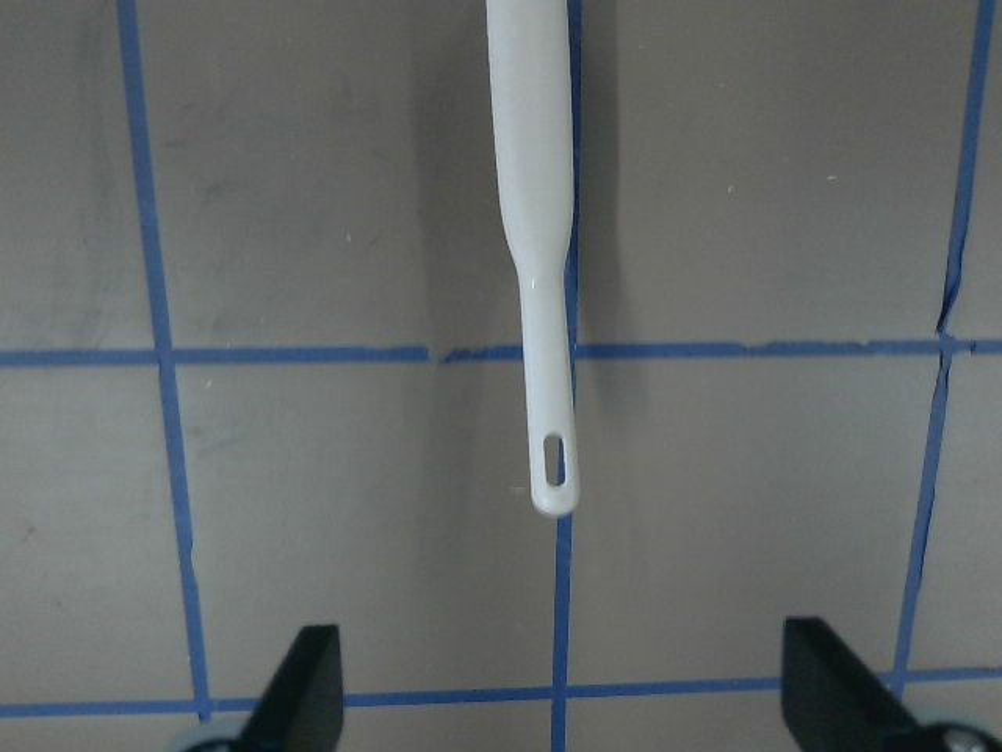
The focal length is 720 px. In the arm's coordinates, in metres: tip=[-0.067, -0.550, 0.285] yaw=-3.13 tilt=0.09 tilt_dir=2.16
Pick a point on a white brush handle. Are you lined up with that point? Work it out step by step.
White brush handle: pixel (526, 30)
Spot straight below the gripper: (501, 391)
Offset right in the image ≈ 0.013 m
Offset up in the image ≈ 0.192 m
Image right, in the arm's axes = (cos(yaw), sin(yaw)) = (cos(-3.13), sin(-3.13)) = (-1.000, -0.012)
Image up, in the arm's axes = (-sin(yaw), cos(yaw)) = (0.012, -1.000)
Move = offset right × image right + offset up × image up = 0.013 × (-1.000, -0.012) + 0.192 × (0.012, -1.000) = (-0.011, -0.192) m
Goal = tip + move = (-0.067, -0.550) + (-0.011, -0.192) = (-0.078, -0.742) m
Distance to move = √((-0.011)² + (-0.192)²) = 0.192 m
Lined up (within 0.02 m)? 0.192 ≥ 0.02, so no
